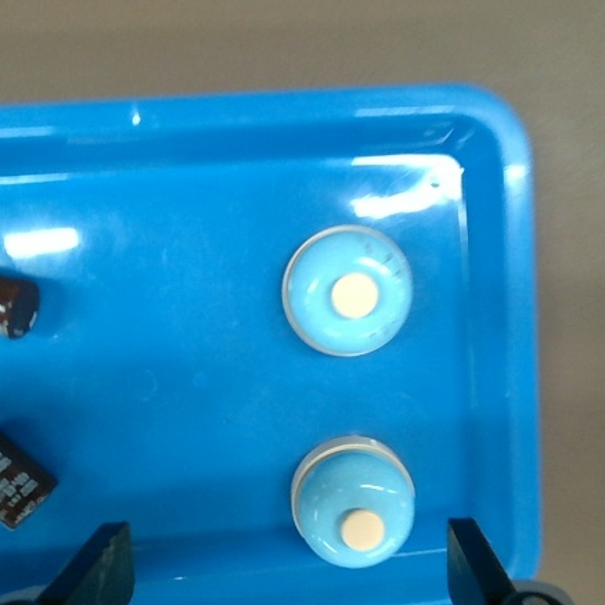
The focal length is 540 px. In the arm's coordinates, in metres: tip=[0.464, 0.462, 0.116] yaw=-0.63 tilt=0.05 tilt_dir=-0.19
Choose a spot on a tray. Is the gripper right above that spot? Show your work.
Tray: pixel (162, 386)
Going straight down, the gripper lands at: (292, 425)
Gap right in the picture ≈ -0.067 m
Gap up in the picture ≈ 0.022 m
Picture right, in the arm's axes = (cos(yaw), sin(yaw)) = (cos(-0.63), sin(-0.63)) = (0.808, -0.589)
Picture up, in the arm's axes = (-sin(yaw), cos(yaw)) = (0.589, 0.808)
Move = gap right × picture right + gap up × picture up = -0.067 × (0.808, -0.589) + 0.022 × (0.589, 0.808) = (-0.041, 0.057) m
New position = tip + move = (0.464, 0.462) + (-0.041, 0.057) = (0.423, 0.519) m
Distance to move = √((-0.041)² + 0.057²) = 0.070 m
Lined up (within 0.02 m)? 0.070 ≥ 0.02, so no
